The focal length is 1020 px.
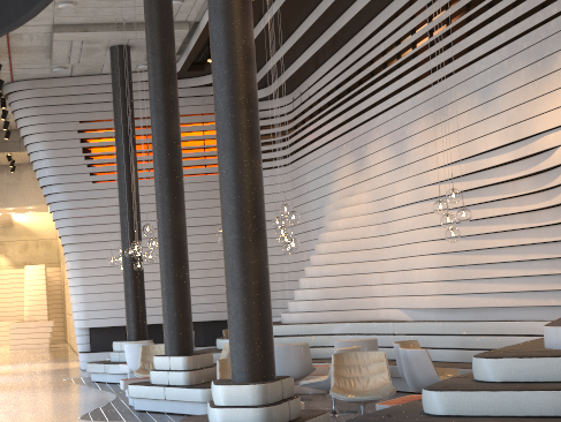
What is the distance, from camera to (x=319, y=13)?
15.8 metres

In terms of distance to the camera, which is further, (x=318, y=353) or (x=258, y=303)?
(x=318, y=353)

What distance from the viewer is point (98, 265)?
21.1 m

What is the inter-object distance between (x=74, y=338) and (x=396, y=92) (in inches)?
672

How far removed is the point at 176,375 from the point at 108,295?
9.03 m

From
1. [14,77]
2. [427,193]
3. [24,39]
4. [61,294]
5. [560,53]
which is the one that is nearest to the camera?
[560,53]

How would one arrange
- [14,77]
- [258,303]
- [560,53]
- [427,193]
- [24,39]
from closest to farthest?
[258,303] → [560,53] → [427,193] → [24,39] → [14,77]

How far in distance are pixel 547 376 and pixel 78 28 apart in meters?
12.2

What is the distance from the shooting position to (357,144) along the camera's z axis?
16299 millimetres

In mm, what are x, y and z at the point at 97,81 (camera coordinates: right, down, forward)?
(-3803, -2690, 20958)

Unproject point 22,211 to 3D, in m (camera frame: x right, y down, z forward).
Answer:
(-8.95, 0.01, 34.61)

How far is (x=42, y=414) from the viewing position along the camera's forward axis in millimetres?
13065

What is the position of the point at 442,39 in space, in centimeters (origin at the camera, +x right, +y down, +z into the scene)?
(198, -210, 1295)

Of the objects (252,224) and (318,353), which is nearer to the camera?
(252,224)

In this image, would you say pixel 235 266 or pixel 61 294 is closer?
pixel 235 266

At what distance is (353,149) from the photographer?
16526mm

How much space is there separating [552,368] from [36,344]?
27.7m

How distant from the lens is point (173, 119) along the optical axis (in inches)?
506

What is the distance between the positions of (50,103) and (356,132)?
7595mm

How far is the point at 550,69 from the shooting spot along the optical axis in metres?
10.5

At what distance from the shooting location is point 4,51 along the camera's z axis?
60.5 ft

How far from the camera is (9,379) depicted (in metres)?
19.5

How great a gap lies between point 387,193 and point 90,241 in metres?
8.25
